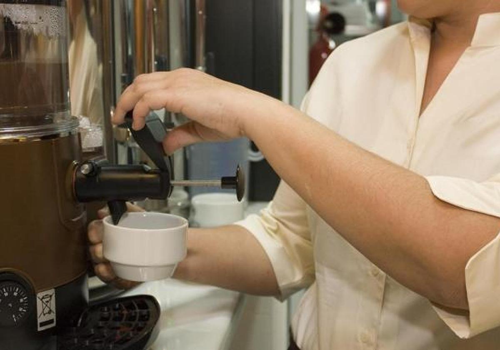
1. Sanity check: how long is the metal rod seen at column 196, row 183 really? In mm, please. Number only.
53
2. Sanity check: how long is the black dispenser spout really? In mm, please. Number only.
169
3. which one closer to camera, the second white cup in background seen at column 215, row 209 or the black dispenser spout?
black dispenser spout
